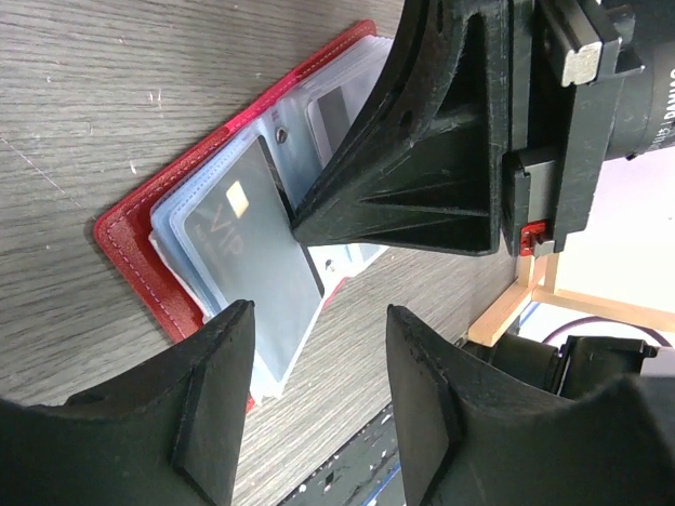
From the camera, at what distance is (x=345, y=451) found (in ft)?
0.929

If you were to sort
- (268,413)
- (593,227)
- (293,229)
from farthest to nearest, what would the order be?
(593,227) → (268,413) → (293,229)

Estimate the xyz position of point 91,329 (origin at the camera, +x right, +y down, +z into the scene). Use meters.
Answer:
(-0.074, 0.023, 0.138)

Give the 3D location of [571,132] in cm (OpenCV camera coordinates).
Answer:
(5.7, -2.9, 11.4)

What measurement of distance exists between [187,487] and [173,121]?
0.363 feet

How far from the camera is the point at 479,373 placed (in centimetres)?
8.8

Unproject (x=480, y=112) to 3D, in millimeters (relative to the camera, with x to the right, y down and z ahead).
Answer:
(38, -38, 126)

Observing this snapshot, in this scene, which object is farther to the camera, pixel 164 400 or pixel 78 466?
pixel 164 400

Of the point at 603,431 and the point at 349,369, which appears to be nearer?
the point at 603,431

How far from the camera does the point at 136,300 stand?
5.85 inches

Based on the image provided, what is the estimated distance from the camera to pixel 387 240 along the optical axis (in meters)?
0.188

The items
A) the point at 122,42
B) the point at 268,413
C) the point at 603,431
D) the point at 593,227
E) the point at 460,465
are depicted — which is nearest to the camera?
the point at 603,431

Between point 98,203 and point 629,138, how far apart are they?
150mm

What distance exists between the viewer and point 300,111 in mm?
184

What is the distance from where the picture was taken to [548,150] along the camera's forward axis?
0.433 ft

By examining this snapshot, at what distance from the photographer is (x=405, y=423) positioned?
11.1 cm

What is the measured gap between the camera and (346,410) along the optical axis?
27.6 cm

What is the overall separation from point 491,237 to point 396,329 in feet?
0.210

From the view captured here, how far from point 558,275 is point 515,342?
0.101 m

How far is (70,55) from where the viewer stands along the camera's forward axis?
0.392 ft

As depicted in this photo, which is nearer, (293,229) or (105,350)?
(105,350)

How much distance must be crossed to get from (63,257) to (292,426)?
0.482 ft

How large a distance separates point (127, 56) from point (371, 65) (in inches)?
4.15
